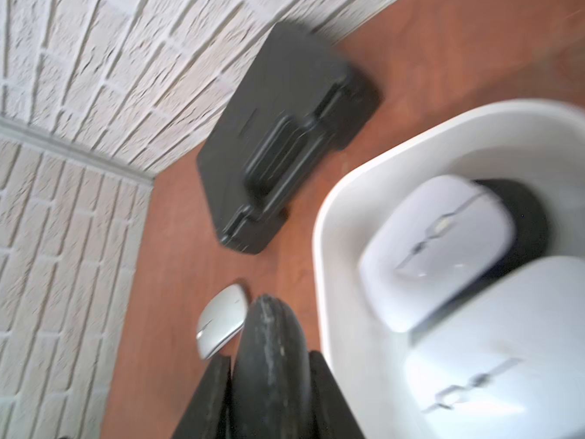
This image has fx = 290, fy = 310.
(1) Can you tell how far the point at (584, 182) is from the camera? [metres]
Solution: 0.182
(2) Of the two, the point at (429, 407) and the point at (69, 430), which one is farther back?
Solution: point at (69, 430)
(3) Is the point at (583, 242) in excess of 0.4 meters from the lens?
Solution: no
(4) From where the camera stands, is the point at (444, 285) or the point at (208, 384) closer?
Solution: point at (208, 384)
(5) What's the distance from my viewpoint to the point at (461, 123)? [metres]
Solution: 0.183
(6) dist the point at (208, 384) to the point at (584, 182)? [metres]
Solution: 0.223
